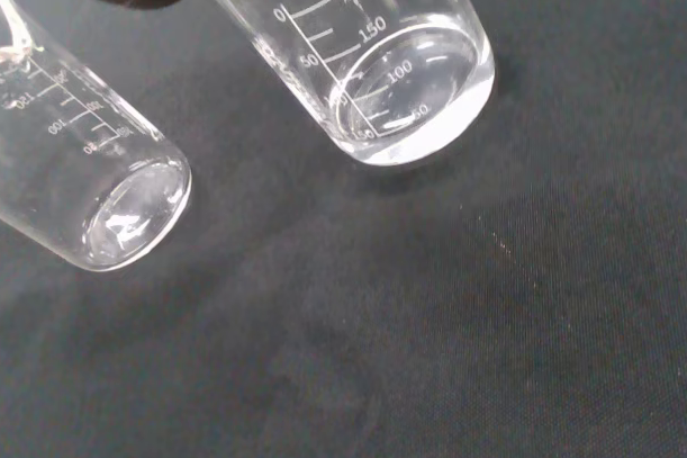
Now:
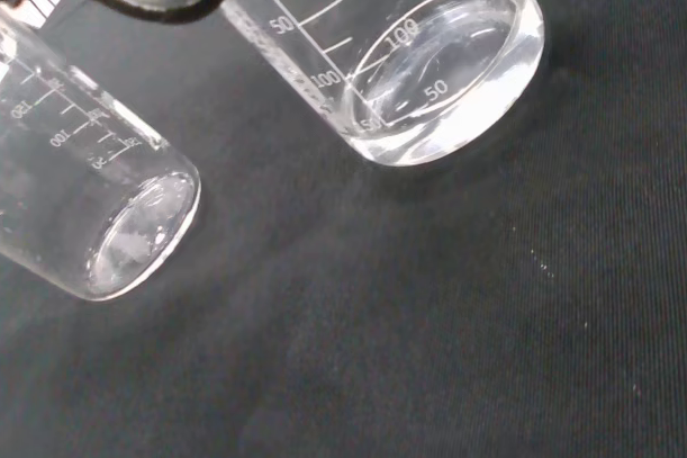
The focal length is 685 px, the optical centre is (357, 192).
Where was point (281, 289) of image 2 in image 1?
[286, 261]
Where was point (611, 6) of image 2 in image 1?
[544, 50]
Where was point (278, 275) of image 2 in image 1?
[281, 250]
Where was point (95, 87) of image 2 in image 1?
[103, 85]
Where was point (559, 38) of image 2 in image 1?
[503, 71]
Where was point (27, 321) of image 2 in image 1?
[19, 290]
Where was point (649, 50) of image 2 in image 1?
[573, 88]
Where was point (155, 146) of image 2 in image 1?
[155, 138]
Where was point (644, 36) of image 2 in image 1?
[570, 77]
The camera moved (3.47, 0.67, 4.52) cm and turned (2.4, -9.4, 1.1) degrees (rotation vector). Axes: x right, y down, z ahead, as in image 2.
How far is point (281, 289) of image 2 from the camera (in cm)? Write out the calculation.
Same point in image 1: (286, 261)
Lens distortion: small
Without the rotation = (286, 261) rotated by (-2.4, 9.4, -1.1) degrees = (400, 290)
Shift in x = 400 - 281 = 119 px
Pixels from centre = 400 - 357 = 43 px
Depth = (focal length * move right - pixels from centre * move ahead) / shift = (685 * 3.47 - 43 * 4.52) / 119 = (2376.95 - 194.36) / 119 = 2182.59 / 119 = 18.3 cm
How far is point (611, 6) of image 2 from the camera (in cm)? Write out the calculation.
Same point in image 1: (544, 50)
Lens distortion: small
Without the rotation = (544, 50) rotated by (-2.4, 9.4, -1.1) degrees = (667, 67)
Shift in y = 67 - 6 = 61 px
Pixels from centre = 67 - 192 = -125 px
Depth = (focal length * move down - pixels from centre * move ahead) / shift = (685 * 0.67 - (-125) * 4.52) / 61 = (458.95 - (-565)) / 61 = 1023.95 / 61 = 16.8 cm
